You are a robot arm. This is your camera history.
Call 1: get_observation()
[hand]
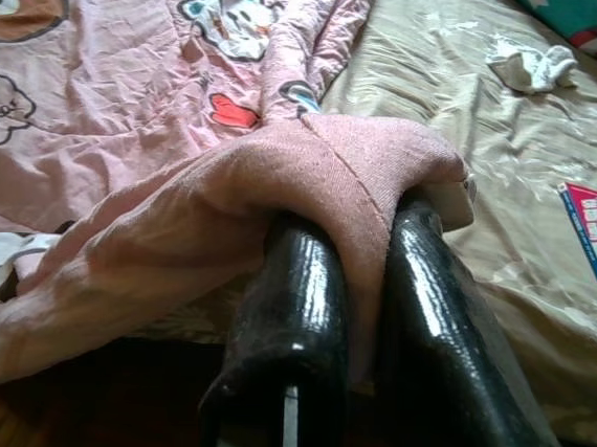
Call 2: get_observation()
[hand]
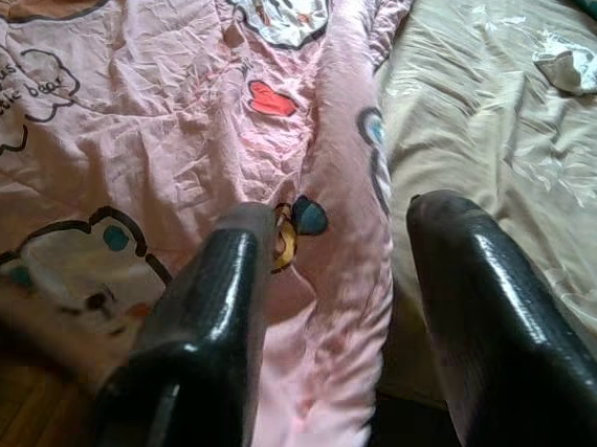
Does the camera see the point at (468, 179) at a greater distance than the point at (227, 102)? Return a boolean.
true
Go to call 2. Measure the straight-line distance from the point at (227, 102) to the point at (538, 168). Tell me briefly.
roughly 17.6 inches
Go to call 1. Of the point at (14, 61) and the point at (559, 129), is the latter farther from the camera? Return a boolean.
true
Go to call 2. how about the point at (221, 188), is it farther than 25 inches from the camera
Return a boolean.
false
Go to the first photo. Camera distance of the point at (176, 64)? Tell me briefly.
21.2 inches or so.
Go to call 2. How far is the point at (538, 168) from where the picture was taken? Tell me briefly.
Depth: 22.3 inches.
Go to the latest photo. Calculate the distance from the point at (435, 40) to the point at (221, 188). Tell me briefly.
It comes to 21.1 inches.
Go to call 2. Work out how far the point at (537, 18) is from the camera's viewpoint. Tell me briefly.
The point at (537, 18) sits about 32.0 inches away.
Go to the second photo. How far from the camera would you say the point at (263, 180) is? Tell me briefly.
Roughly 12.3 inches from the viewpoint.
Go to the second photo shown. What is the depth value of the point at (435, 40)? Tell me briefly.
Depth: 26.3 inches.
